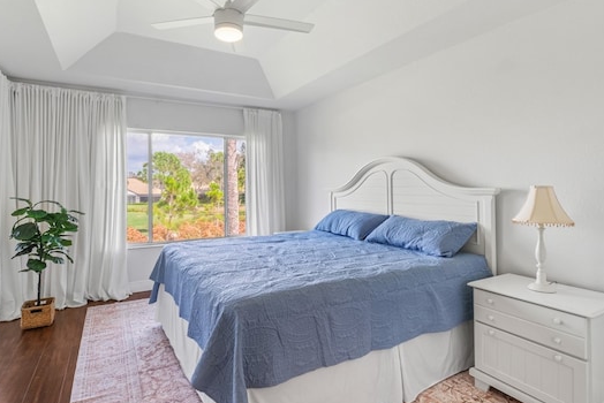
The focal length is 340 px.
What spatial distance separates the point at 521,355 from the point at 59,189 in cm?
435

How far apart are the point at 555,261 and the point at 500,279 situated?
361 millimetres

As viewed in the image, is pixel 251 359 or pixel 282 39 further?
pixel 282 39

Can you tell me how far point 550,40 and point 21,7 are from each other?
11.6ft

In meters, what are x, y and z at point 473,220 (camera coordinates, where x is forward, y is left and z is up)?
(2.84, -1.36, -0.15)

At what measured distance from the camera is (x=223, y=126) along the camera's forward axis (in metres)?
4.69

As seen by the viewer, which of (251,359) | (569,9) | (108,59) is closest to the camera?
(251,359)

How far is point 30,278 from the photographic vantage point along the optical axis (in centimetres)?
348

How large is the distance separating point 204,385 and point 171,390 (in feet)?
2.41

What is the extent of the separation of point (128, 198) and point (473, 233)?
12.5 ft

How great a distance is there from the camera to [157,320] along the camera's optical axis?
315cm

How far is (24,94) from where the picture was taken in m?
3.40

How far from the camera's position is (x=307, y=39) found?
336 cm

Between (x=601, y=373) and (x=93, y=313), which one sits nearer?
(x=601, y=373)

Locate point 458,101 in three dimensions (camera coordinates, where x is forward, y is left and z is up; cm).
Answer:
(298, -132, 86)

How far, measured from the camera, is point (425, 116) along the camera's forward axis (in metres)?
3.26

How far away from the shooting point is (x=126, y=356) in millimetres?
2618

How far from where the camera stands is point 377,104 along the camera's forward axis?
377 centimetres

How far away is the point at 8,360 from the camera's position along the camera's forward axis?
2472mm

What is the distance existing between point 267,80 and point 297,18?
1.27 m

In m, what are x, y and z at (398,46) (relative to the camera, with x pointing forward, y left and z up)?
(2.93, -0.82, 1.33)

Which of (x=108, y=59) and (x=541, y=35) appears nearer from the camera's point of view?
(x=541, y=35)

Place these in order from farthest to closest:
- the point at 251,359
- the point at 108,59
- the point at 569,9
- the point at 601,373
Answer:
1. the point at 108,59
2. the point at 569,9
3. the point at 601,373
4. the point at 251,359
